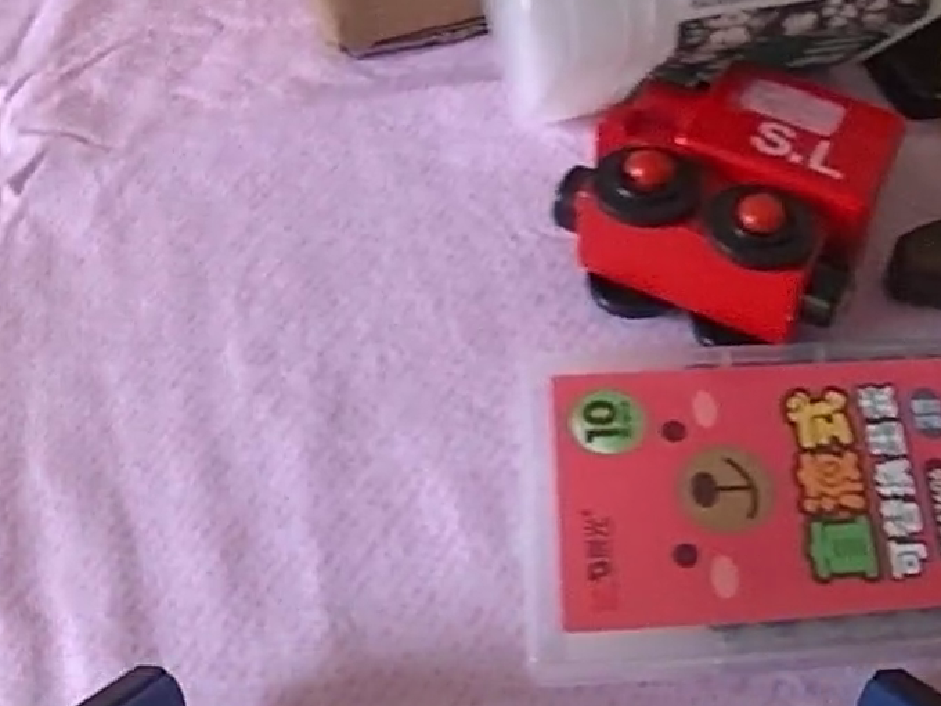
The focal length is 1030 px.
1. Would the red toy vehicle turn out too wide for fingers spreading to 10 cm? True or false?
False
2. Does the red toy vehicle need moving right or left to be centred horizontally in the frame?
left
